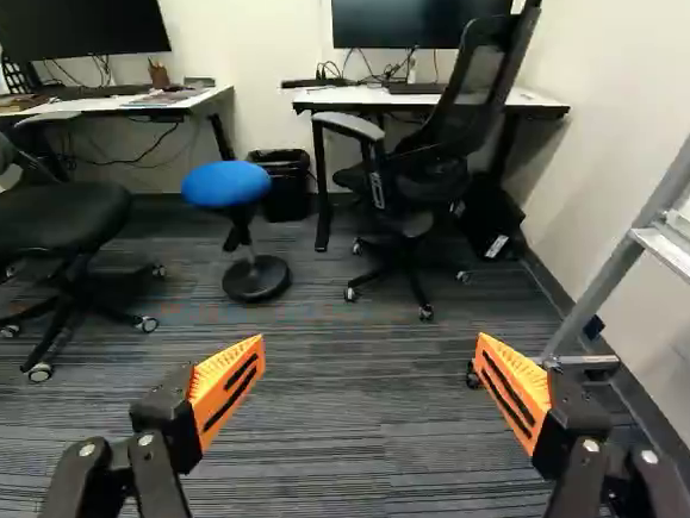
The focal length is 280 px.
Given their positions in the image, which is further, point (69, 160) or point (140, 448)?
point (69, 160)

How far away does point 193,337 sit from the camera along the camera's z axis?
49.20 inches

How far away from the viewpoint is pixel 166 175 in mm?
2103

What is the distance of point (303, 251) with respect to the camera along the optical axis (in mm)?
1733

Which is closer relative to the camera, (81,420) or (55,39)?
(81,420)

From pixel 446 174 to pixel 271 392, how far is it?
1030mm

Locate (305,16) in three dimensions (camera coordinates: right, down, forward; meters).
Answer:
(-0.202, -1.273, 1.591)

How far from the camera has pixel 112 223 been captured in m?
1.063

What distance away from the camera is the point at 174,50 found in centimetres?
167.8

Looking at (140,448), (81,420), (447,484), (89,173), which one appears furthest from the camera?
(89,173)

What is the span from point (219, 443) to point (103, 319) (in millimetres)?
889

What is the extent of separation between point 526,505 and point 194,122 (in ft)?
7.925

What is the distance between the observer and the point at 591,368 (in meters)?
0.970

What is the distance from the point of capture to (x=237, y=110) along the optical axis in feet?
6.074

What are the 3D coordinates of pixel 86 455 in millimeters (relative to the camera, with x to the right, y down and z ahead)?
(-92, 70, 100)

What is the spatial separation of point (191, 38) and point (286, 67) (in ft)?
1.667

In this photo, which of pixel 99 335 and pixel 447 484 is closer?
pixel 447 484

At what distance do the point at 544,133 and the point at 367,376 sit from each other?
148.2cm

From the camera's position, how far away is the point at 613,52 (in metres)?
1.037

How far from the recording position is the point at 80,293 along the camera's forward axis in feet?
4.261

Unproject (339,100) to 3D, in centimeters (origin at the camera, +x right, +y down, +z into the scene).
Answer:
(-2.4, -69.5, 131.0)

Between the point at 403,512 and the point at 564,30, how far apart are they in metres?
2.034

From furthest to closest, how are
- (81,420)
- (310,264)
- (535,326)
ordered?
(310,264), (535,326), (81,420)
